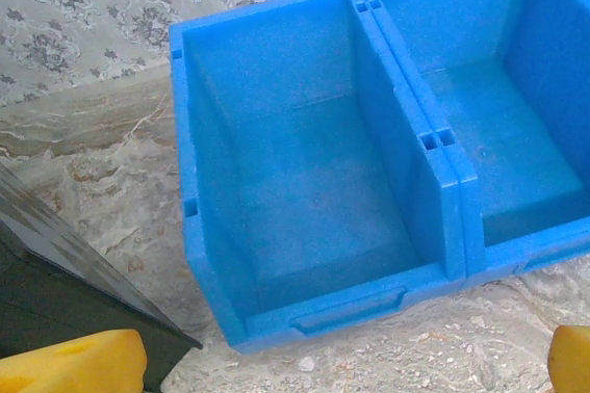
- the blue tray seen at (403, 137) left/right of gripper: right
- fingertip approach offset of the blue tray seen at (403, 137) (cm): 19.2
